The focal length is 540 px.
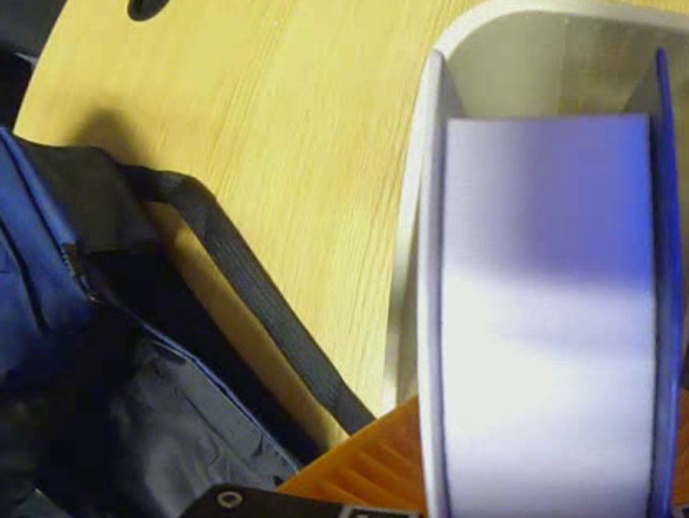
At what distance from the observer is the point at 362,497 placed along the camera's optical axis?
101 millimetres

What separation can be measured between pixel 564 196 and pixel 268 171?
0.965ft

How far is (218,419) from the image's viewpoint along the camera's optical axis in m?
0.337

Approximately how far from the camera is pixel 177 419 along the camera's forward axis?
367mm

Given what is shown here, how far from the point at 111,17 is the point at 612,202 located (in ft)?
1.704

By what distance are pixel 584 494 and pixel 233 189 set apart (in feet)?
1.082

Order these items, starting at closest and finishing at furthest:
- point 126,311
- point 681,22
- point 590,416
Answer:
point 590,416, point 681,22, point 126,311

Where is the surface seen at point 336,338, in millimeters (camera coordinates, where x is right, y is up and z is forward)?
(-8, -58, 345)

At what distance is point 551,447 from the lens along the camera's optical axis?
8.7 cm

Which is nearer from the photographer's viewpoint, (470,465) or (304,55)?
(470,465)

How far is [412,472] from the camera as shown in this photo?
0.349 ft

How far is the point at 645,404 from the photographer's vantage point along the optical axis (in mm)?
81

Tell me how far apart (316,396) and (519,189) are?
0.281m

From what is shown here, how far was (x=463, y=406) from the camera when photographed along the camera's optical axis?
0.309 feet

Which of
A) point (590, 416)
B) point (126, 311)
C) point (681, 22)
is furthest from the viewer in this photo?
point (126, 311)

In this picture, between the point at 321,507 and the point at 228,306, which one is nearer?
the point at 321,507

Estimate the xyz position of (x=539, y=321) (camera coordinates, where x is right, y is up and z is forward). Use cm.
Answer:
(3.4, -1.3, 8.9)

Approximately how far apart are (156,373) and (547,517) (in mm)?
327

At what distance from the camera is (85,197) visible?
1.055ft

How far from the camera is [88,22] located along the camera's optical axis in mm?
456

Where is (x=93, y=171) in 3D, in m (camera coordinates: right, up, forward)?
(-0.187, 0.057, 0.350)

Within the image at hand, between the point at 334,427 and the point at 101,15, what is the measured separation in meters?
0.464

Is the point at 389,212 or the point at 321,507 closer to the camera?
the point at 321,507
